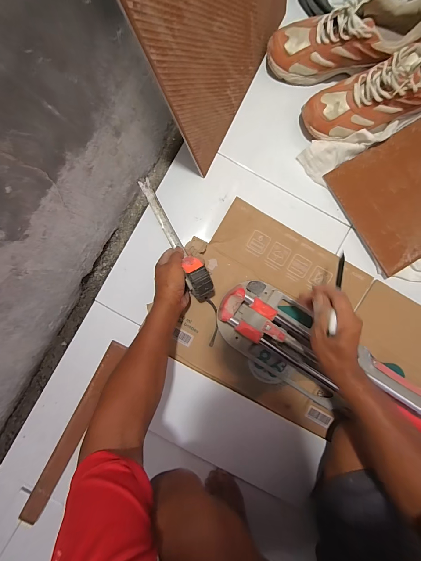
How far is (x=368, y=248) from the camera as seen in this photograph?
540 millimetres

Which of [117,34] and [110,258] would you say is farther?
[110,258]

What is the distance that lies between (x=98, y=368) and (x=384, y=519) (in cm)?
53.7

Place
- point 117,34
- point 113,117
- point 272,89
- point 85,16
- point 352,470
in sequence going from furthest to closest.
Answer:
point 272,89
point 352,470
point 113,117
point 117,34
point 85,16

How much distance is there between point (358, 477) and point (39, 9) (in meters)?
0.708

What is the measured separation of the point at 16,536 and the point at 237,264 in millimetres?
733

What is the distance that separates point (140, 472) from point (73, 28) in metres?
0.466

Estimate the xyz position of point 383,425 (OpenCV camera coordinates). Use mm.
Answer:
(229, 193, 346)

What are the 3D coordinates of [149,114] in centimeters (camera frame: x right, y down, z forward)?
(-10.7, -29.0, 45.6)

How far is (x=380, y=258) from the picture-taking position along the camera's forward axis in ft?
1.751

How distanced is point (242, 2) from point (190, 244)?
395 mm

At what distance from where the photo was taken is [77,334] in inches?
21.71

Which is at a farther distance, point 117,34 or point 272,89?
point 272,89

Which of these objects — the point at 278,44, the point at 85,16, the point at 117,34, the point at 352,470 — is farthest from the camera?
the point at 278,44

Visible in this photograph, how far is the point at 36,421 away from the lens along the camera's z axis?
548mm

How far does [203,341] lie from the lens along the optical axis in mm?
549

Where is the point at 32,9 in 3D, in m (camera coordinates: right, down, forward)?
(-0.147, -0.223, 0.215)

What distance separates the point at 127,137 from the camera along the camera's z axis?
17.04 inches

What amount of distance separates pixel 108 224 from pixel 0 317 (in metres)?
0.248

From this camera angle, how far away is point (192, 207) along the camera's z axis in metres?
0.548

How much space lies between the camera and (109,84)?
1.108 ft

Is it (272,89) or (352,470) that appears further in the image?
(272,89)

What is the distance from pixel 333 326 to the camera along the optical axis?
0.366 meters
